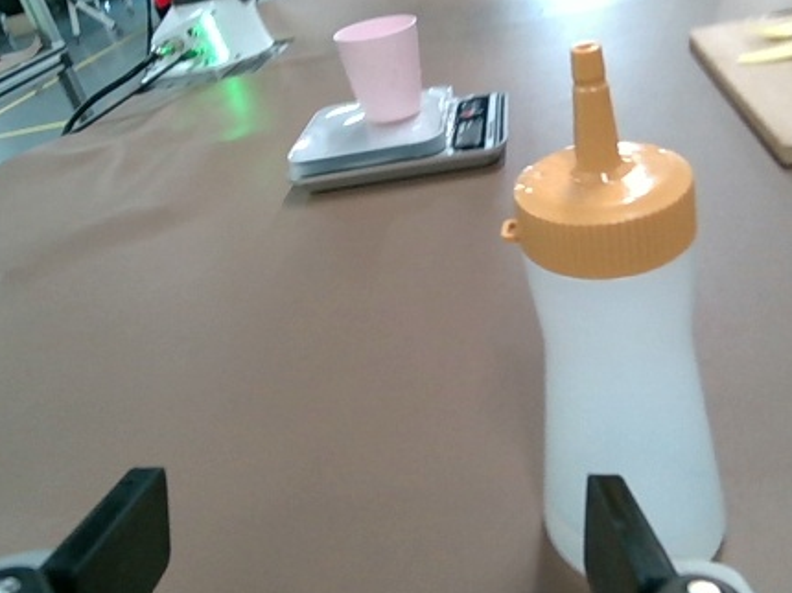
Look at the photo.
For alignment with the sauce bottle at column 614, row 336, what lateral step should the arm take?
66 millimetres to the right
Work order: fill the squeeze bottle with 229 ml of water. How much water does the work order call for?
The work order calls for 229 ml of water.
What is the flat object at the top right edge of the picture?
It is a light-coloured board with pale yellow pieces on it.
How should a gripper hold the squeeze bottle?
Gently around the body, without squeezing hard.
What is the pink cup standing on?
The pink cup is standing on a small digital scale.
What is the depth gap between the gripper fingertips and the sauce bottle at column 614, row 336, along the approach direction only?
50 millimetres
